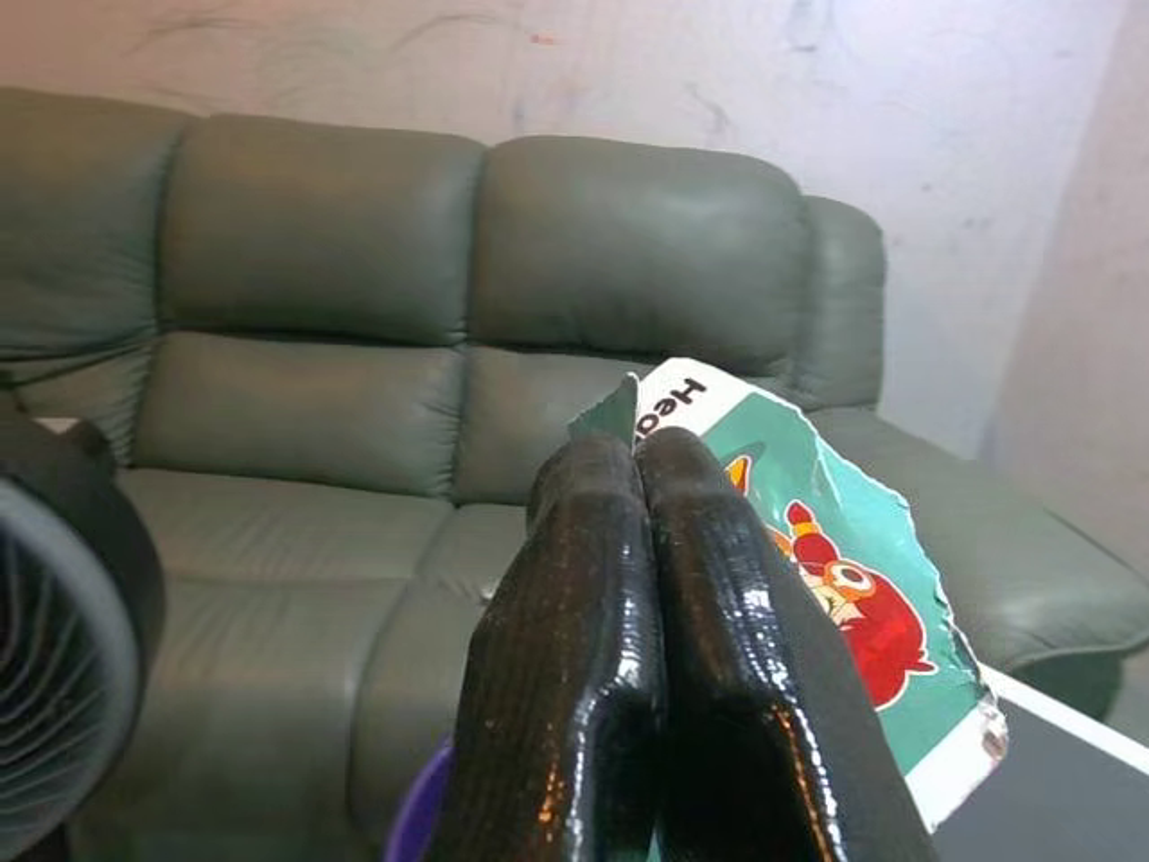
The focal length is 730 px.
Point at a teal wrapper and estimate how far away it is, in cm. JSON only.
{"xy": [832, 568], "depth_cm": 12.4}
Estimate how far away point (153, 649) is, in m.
0.399
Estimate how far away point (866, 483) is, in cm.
13.7
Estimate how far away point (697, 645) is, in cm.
5.9
